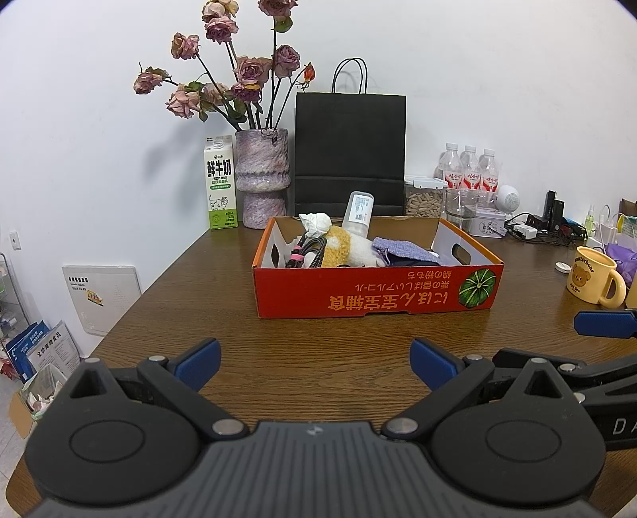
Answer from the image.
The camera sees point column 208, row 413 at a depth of 6 centimeters.
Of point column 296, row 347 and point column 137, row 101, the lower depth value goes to point column 296, row 347.
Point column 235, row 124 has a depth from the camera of 61 centimeters.
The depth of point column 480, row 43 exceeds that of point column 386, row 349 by 27 centimeters.
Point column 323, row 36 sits 61 centimeters from the camera.
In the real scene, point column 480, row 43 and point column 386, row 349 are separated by 88 centimeters, point to point.
